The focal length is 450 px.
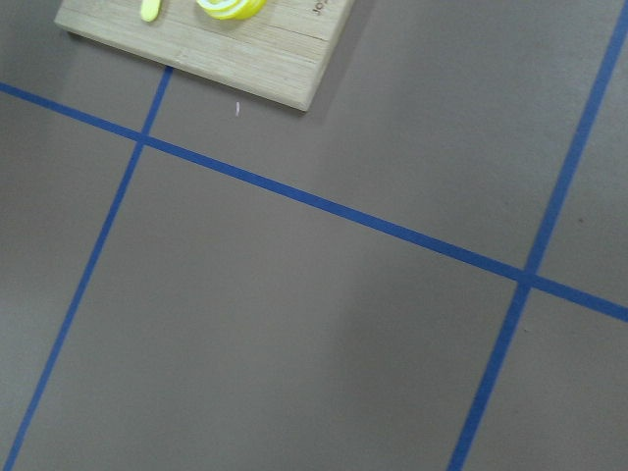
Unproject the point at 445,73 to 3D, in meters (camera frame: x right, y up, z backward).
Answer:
(0.114, 0.140, -0.395)

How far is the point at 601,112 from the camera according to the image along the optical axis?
1.168 feet

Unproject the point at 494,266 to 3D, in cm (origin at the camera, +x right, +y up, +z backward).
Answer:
(14.3, -2.6, -36.3)

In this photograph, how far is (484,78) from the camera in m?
0.386

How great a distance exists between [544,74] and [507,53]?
0.035m

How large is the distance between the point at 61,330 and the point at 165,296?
12.9 centimetres

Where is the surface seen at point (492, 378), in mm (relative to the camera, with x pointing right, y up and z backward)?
(138, -112, -353)

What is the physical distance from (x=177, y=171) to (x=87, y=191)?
0.110 meters

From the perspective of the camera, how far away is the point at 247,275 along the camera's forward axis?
42.3 cm

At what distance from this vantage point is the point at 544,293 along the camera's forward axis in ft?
1.149

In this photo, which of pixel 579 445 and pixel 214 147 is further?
pixel 214 147

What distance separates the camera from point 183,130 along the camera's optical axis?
0.465 metres

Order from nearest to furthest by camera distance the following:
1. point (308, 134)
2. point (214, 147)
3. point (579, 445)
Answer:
point (579, 445)
point (308, 134)
point (214, 147)

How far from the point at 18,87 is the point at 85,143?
0.134 meters

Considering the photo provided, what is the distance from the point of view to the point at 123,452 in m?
0.434

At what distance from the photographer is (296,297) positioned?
0.407 m

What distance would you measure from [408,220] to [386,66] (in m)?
0.143

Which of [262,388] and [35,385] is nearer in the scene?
[262,388]

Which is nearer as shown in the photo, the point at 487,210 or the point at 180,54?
the point at 487,210

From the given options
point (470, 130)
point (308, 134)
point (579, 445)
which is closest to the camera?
point (579, 445)

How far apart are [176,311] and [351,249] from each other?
0.182 m

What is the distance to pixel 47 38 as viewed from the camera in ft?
1.763

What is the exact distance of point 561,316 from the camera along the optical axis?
0.345 meters
